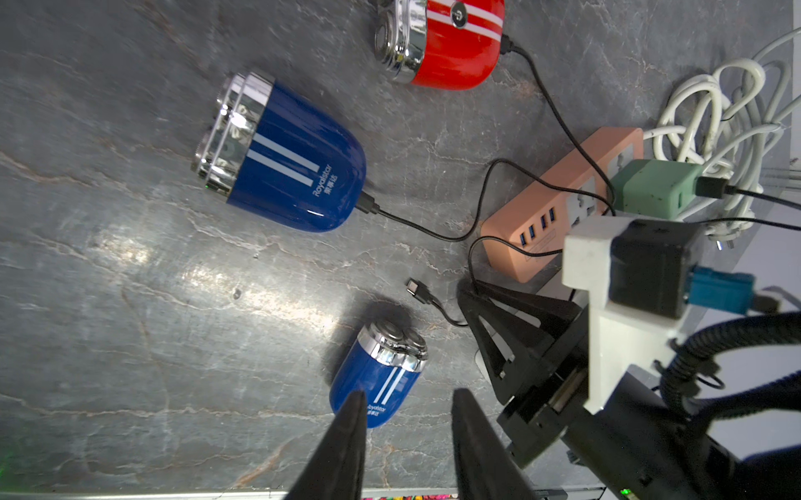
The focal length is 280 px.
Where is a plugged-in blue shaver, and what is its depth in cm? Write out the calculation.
Pixel: (279, 158)
Endpoints: (261, 215), (306, 101)
Size in pixels = √((306 − 261)² + (215 − 101)²) = 123 px
True size ≈ 5.3 cm
Distance from the camera = focal length × true size ÷ size in pixels = 280 × 5.3 ÷ 123 = 12.1 cm
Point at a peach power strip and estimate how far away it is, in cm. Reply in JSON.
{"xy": [535, 221], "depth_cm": 20.9}
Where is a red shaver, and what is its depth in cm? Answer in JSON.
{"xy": [438, 38], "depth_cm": 13.6}
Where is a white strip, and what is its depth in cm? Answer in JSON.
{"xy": [260, 138], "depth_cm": 11.5}
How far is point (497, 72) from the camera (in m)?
0.193
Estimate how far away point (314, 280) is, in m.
0.179
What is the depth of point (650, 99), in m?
0.277
